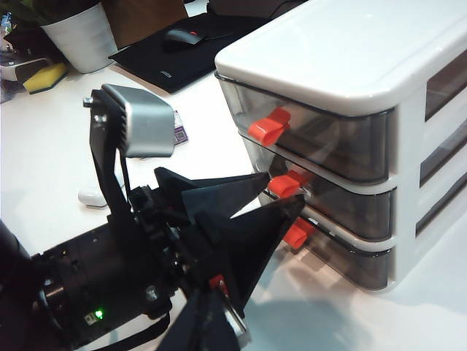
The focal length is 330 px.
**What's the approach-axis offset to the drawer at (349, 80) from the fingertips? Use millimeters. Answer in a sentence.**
In the gripper's forward direction, the gap from the tips to the drawer at (349, 80) measures 93mm.

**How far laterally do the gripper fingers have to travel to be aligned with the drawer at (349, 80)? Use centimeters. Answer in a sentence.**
The off-center distance of the drawer at (349, 80) from the gripper centerline is 5.9cm right.

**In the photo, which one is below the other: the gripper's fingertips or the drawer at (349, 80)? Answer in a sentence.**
The gripper's fingertips appear below the drawer at (349, 80) in the photo.

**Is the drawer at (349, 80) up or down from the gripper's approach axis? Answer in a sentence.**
In the tool frame, the vertical direction toward the drawer at (349, 80) is up.

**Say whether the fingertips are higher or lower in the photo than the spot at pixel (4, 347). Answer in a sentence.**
The fingertips are higher in the photo.

